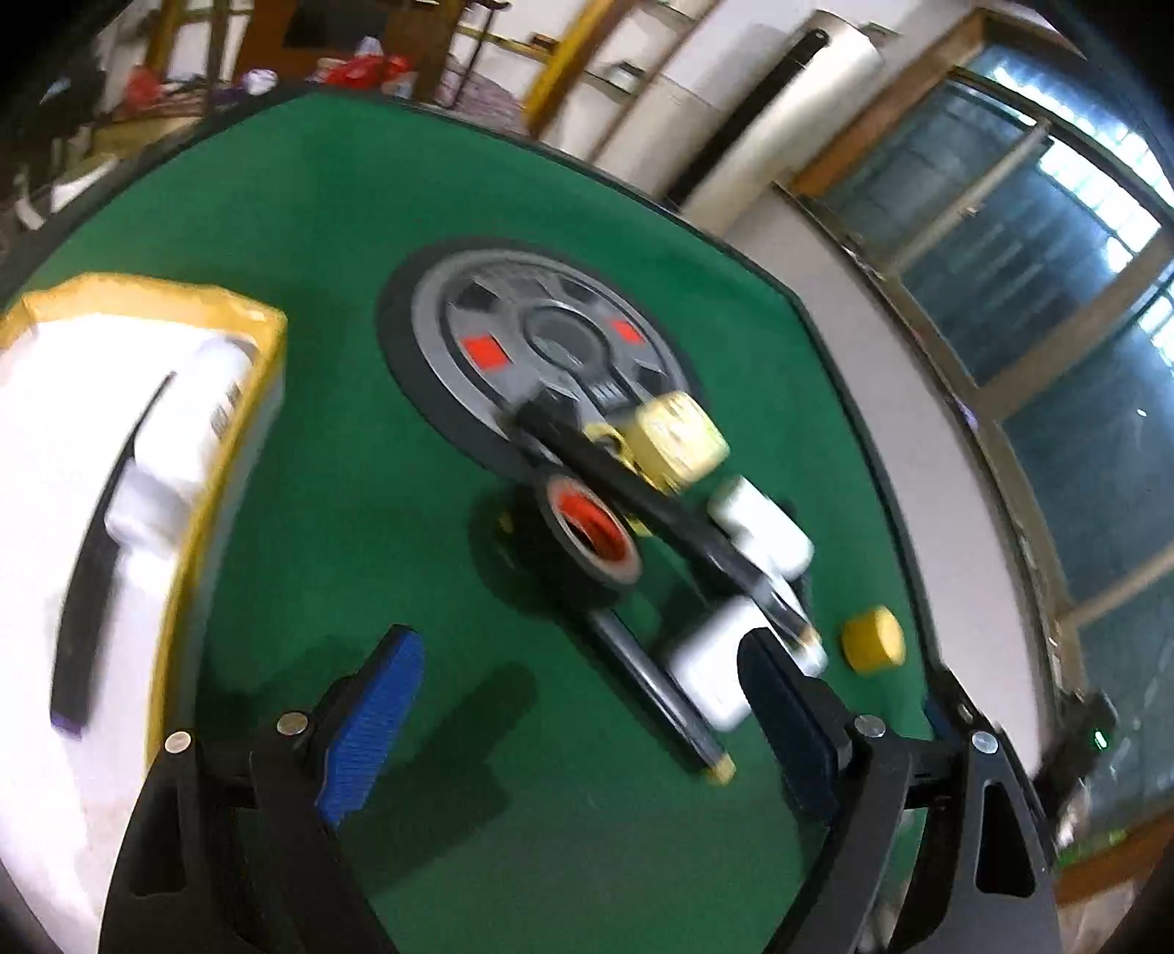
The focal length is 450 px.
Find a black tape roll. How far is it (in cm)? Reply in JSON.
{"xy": [572, 538], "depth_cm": 16.0}
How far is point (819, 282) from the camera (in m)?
1.328
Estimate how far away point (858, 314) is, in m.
1.173
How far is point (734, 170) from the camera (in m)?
1.374
